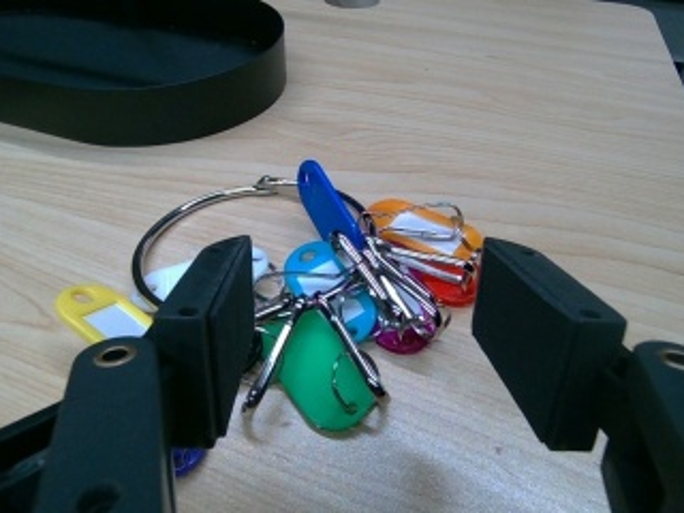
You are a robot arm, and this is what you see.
Given point (405, 140) and point (377, 432), return the one farther from the camera.
Point (405, 140).

What's the straight distance from point (58, 165) over to point (50, 368)?
About 4.6 inches.

I need the depth offset of point (50, 368) relative to point (605, 311), please.
About 2.5 inches.

In the actual world, point (516, 289) is how far from point (405, 140)?
About 6.6 inches.

Compute the depth of point (251, 82) in camera coordinates.
About 9.4 inches.

Now find how far point (605, 311) is from point (251, 82).
About 8.3 inches.

Check whether the distance from the camera to point (58, 165) is below 20 inches. Reply YES or NO.
YES.

